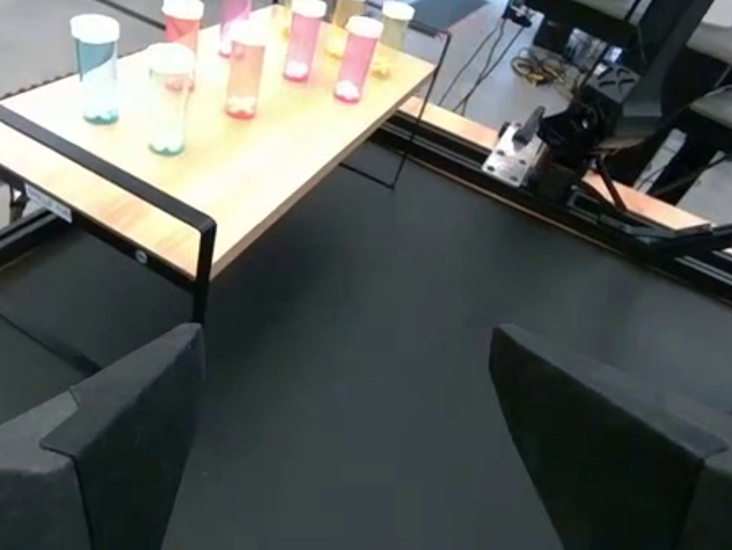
In a list sorted by decreasing x-coordinate, would an object exactly at the image centre come before or after the round white cap at pixel 183,5? -> Before.
Which sideways direction, left or right, would bring the gripper nearer to the round white cap at pixel 183,5 as the camera sees it? -> Left.
